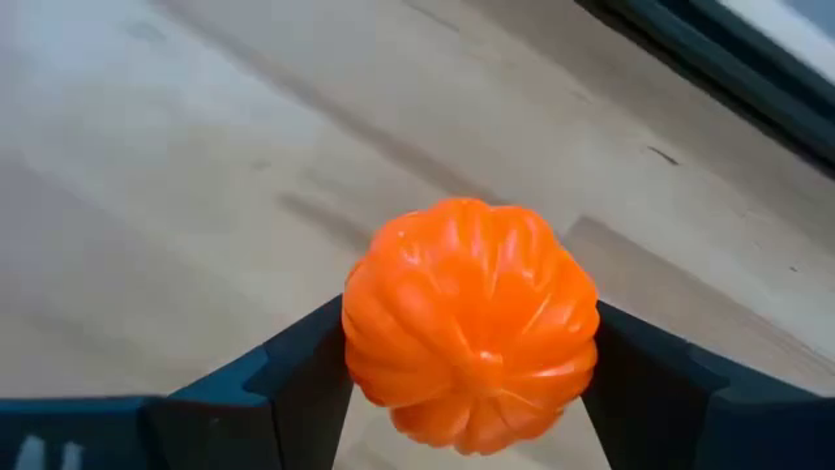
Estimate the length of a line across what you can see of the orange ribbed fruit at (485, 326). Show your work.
Real span ~ 4.9 cm
Endpoints: (343, 326), (598, 326)
Apparent span = 598 - 343 = 255 px
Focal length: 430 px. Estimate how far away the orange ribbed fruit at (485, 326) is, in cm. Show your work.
Depth = focal length * real span / apparent span = 430 * 4.9 / 255 = 8.3 cm
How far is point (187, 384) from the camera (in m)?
0.199
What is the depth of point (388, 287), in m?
0.078
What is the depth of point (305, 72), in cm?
17.6
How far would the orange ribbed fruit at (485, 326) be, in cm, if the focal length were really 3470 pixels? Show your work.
Depth = focal length * real span / apparent span = 3470 * 4.9 / 255 = 66.7 cm
